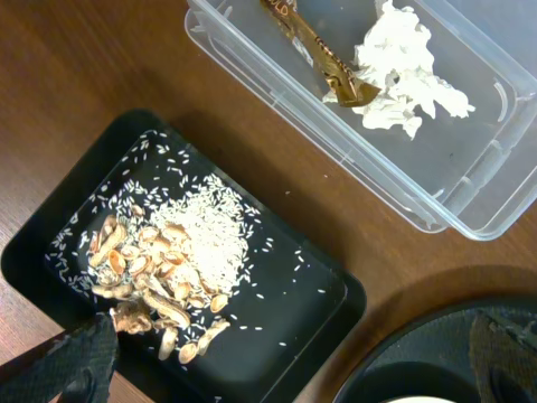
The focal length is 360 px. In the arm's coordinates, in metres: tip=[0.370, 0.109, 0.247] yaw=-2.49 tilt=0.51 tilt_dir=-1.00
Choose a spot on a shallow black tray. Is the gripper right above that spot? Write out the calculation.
Shallow black tray: at (252, 369)
Where the gripper would land: (282, 253)
Gap right in the picture ≈ -0.028 m
Gap up in the picture ≈ -0.111 m
Picture right, in the arm's axes = (cos(yaw), sin(yaw)) = (cos(-2.49), sin(-2.49)) = (-0.795, -0.606)
Picture up, in the arm's axes = (-sin(yaw), cos(yaw)) = (0.606, -0.795)
Move = gap right × picture right + gap up × picture up = -0.028 × (-0.795, -0.606) + (-0.111) × (0.606, -0.795) = (-0.045, 0.105) m
New position = tip + move = (0.370, 0.109) + (-0.045, 0.105) = (0.325, 0.214) m
Distance to move = √((-0.045)² + 0.105²) = 0.114 m
Lined up (within 0.02 m)? 0.114 ≥ 0.02, so no
